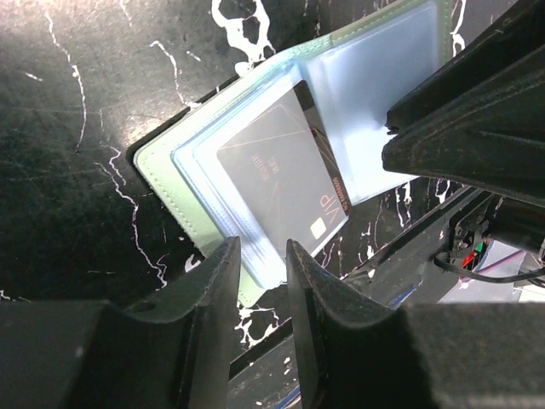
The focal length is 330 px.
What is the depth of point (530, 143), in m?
0.114
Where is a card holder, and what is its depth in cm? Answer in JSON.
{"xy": [356, 70], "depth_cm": 15.3}
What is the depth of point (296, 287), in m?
0.102
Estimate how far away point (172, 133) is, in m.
0.127
